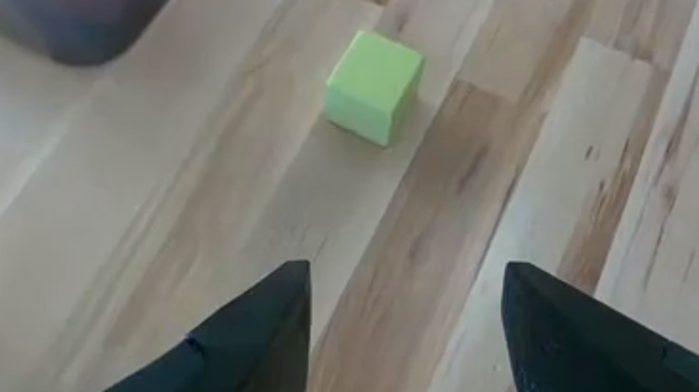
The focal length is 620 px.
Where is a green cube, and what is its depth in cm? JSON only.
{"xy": [374, 84], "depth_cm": 23.7}
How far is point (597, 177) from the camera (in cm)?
25.7
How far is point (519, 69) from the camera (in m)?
0.276
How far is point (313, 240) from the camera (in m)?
0.242
